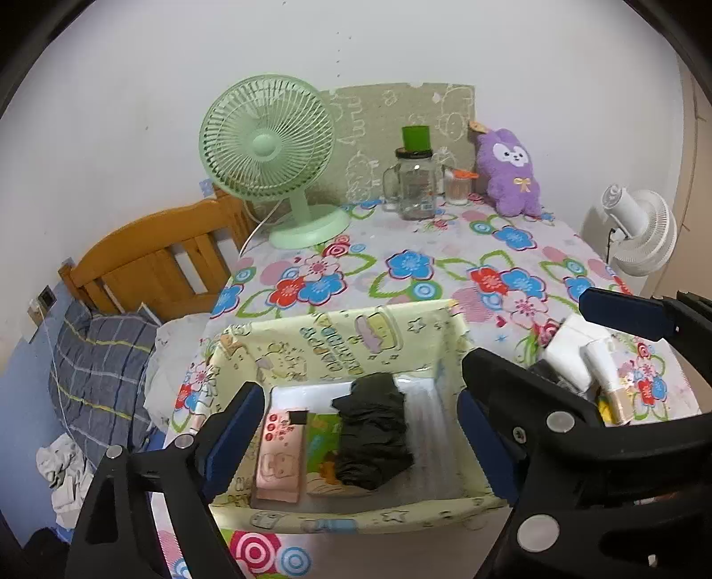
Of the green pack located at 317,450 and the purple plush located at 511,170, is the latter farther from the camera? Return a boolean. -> True
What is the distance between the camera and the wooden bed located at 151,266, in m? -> Roughly 0.651 m.
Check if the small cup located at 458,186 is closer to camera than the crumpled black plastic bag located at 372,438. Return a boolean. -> False
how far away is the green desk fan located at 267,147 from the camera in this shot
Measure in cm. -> Roughly 32.3 cm.
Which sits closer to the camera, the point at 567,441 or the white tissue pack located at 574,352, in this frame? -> The point at 567,441.
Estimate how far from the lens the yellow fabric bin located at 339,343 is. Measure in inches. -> Roughly 8.8 in.
